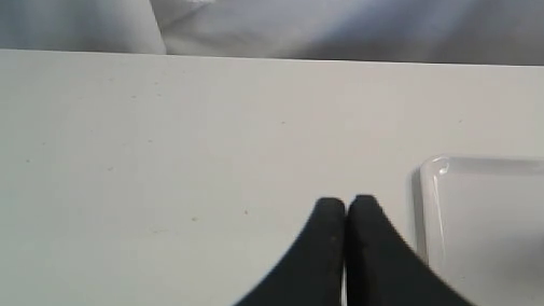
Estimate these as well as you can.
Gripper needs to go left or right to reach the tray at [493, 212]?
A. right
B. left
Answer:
A
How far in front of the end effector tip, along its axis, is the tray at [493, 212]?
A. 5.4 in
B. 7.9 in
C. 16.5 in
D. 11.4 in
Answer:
D
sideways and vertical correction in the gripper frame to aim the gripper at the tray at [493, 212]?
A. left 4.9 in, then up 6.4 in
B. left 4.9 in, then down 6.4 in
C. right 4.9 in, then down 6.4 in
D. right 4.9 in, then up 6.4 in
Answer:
C
